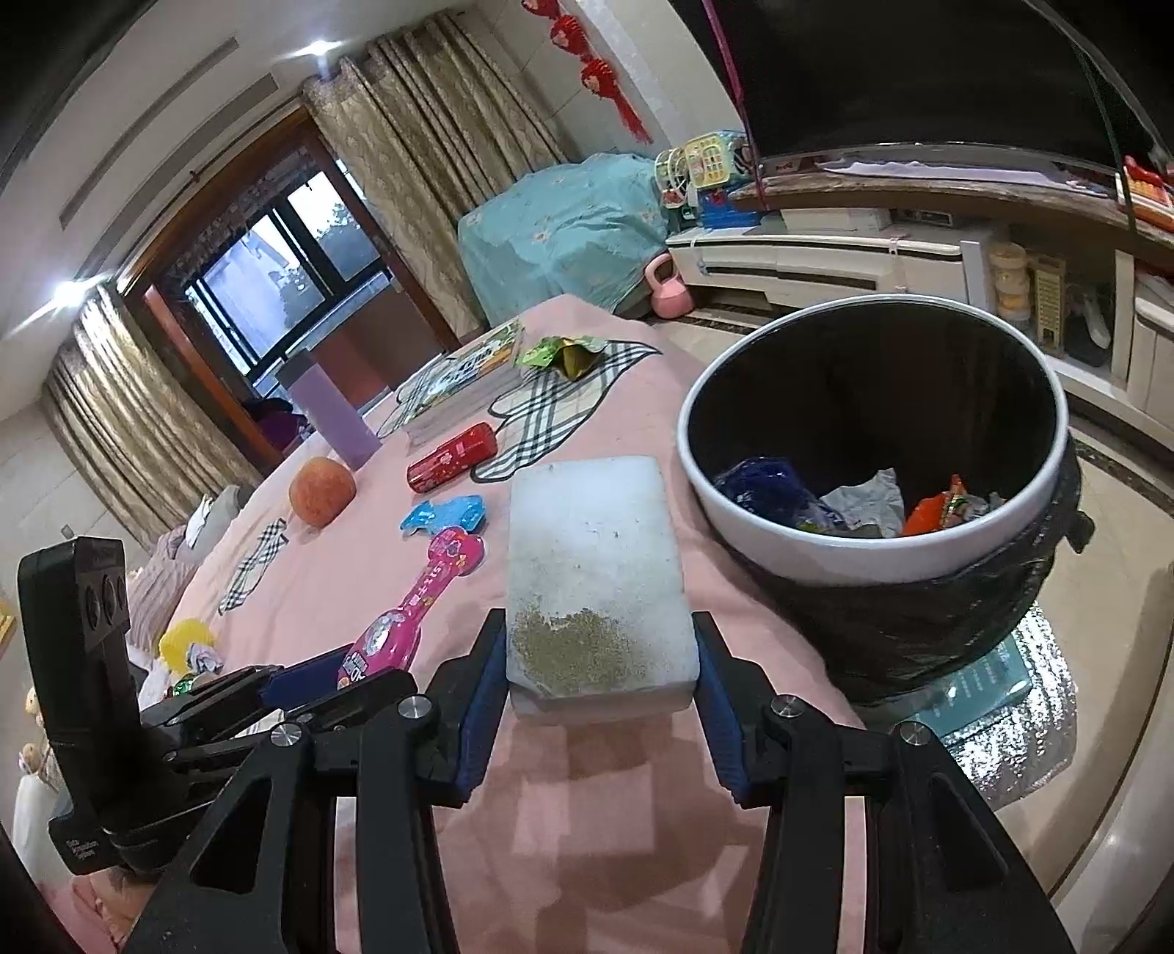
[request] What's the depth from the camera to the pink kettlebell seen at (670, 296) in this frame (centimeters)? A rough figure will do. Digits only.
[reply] 162
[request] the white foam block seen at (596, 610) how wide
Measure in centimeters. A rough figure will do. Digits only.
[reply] 4
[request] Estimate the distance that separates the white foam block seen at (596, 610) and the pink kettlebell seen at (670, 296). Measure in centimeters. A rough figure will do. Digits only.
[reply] 175
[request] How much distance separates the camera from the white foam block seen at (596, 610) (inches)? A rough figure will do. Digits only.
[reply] 4
